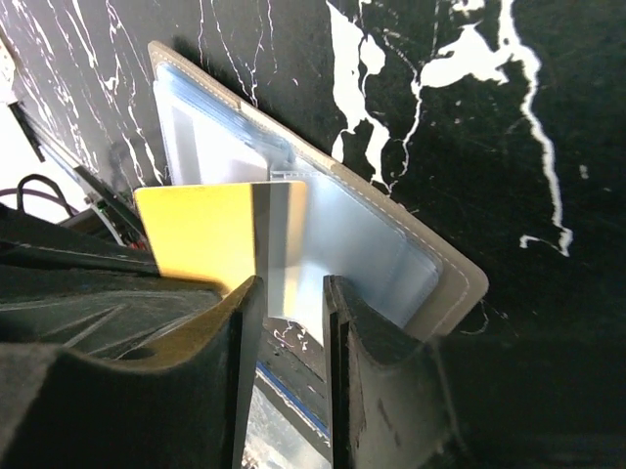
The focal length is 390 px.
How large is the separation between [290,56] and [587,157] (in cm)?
8.2

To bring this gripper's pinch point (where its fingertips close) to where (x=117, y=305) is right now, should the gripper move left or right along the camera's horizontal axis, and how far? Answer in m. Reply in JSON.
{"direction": "left", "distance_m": 0.064}

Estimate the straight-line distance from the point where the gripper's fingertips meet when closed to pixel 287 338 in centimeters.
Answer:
9.7

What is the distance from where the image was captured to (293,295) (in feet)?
0.552

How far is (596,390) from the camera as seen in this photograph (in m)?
0.032

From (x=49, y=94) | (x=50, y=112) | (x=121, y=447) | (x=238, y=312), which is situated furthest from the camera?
(x=50, y=112)

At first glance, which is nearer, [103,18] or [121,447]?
[121,447]

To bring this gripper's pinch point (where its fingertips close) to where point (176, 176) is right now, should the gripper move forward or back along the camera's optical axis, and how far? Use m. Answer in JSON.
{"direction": "forward", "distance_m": 0.026}

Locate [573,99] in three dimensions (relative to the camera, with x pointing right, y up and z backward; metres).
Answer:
(0.047, 0.025, -0.069)

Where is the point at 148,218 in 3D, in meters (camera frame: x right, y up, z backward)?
(-0.055, 0.007, -0.128)

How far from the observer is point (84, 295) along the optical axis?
129 millimetres

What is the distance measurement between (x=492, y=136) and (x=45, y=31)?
32.4cm

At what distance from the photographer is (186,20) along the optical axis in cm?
14.2

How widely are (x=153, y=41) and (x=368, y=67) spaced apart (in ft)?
0.388

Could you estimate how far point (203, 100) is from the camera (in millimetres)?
143

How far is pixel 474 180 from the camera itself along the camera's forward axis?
9.1 cm

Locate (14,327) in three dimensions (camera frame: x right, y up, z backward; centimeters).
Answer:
(-10.5, -3.2, -13.4)

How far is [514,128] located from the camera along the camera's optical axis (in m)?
0.079

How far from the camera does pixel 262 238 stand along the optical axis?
14.3 centimetres

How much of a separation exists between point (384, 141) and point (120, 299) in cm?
10.7

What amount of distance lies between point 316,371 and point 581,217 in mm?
182

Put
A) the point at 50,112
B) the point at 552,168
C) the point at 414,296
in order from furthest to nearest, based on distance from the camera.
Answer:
the point at 50,112
the point at 414,296
the point at 552,168

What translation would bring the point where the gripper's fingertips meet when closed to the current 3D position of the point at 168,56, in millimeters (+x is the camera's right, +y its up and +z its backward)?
(-52, 92, -9)

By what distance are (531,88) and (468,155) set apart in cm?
2.0

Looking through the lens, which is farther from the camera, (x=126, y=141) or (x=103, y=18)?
(x=126, y=141)

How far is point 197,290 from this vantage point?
148 mm
